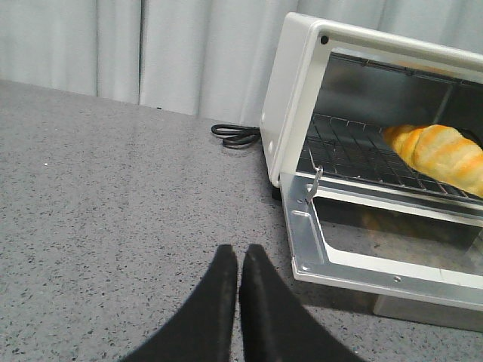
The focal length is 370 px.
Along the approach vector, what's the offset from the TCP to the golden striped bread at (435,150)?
Approximately 27.3 cm.
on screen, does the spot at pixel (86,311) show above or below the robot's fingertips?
Below.
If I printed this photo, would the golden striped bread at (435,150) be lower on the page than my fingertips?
No.
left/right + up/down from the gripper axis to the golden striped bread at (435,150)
Right 20.6 cm, then down 5.0 cm.
